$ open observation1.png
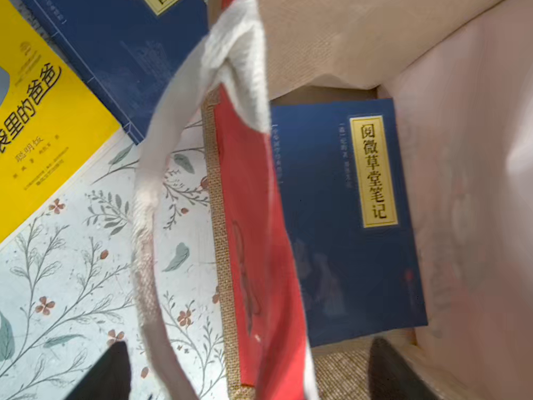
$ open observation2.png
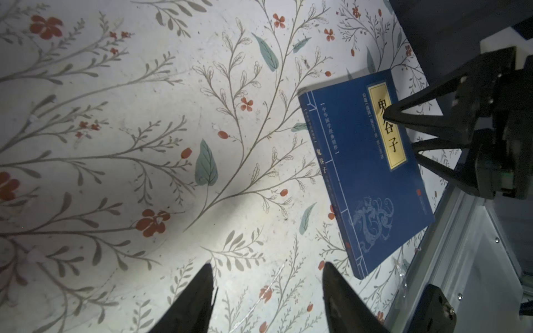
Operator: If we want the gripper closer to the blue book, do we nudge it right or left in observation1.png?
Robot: Left.
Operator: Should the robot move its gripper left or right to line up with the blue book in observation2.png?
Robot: Right.
